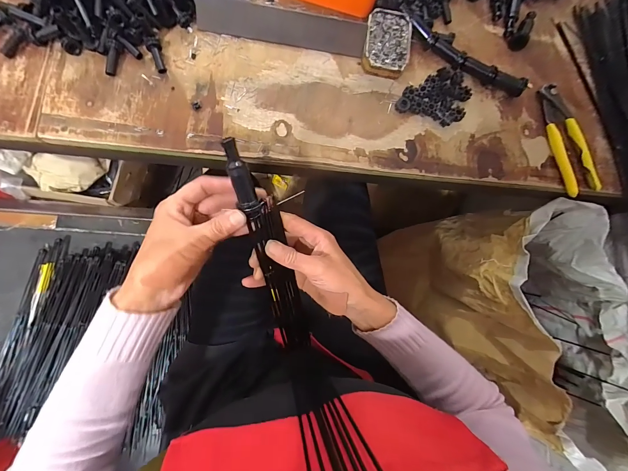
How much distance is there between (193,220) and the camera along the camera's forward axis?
29.1 cm

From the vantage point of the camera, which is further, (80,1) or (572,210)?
(572,210)

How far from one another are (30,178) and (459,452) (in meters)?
1.079

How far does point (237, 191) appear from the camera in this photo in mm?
263

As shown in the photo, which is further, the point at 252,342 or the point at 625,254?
the point at 625,254

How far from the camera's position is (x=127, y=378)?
28.7cm

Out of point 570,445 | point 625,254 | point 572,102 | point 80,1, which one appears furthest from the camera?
point 625,254

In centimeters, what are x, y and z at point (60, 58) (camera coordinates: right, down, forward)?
(-30.2, -21.1, 34.3)

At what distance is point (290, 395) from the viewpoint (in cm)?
29.5

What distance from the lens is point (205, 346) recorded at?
16.62 inches

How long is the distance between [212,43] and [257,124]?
12.2cm

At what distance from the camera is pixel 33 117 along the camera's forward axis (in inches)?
13.04

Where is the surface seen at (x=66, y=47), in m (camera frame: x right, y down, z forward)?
(-0.289, -0.219, 0.336)

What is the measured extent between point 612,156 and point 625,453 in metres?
0.453

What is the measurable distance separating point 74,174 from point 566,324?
3.963ft

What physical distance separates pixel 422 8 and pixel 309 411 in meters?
0.522

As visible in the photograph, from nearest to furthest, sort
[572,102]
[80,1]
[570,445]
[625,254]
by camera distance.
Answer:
[80,1] < [570,445] < [572,102] < [625,254]

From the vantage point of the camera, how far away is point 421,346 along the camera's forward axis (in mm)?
326

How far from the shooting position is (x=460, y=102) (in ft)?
1.334

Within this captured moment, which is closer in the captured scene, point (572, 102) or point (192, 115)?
point (192, 115)

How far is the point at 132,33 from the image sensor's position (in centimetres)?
34.6

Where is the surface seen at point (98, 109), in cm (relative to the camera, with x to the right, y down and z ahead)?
(-25.5, -15.0, 34.1)

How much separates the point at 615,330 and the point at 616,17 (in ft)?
1.550
